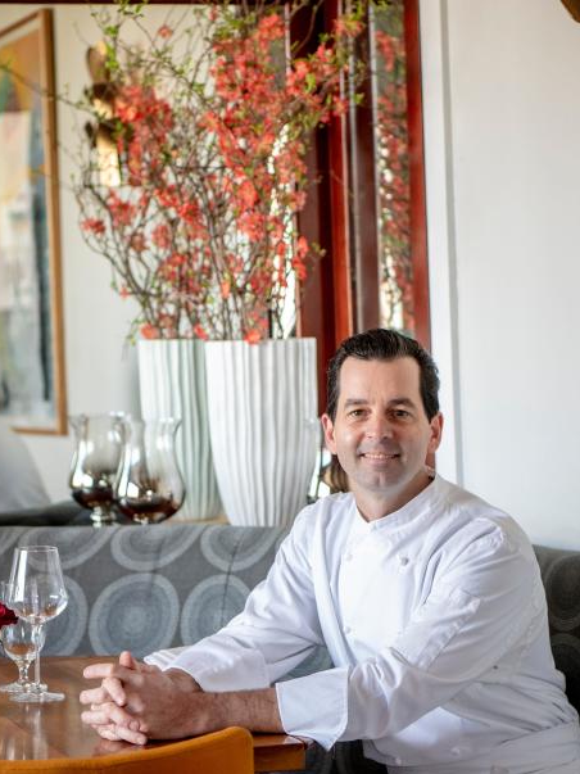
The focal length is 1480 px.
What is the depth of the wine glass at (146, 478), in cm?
360.5
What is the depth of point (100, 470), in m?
3.71
